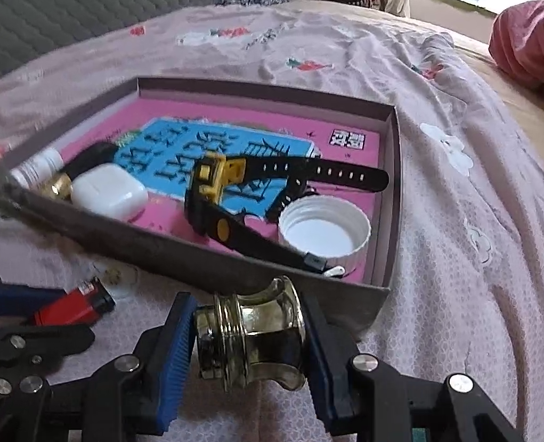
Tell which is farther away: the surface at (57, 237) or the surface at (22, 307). The surface at (57, 237)
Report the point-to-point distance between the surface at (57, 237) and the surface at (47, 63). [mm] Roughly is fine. 569 mm
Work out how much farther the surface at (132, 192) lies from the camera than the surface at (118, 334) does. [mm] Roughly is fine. 43 mm
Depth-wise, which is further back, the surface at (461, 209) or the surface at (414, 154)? The surface at (414, 154)
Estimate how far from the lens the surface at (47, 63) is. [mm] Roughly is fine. 507 mm
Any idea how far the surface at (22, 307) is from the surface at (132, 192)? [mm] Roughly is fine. 98 mm
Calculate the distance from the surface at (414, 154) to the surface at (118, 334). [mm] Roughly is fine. 276 mm
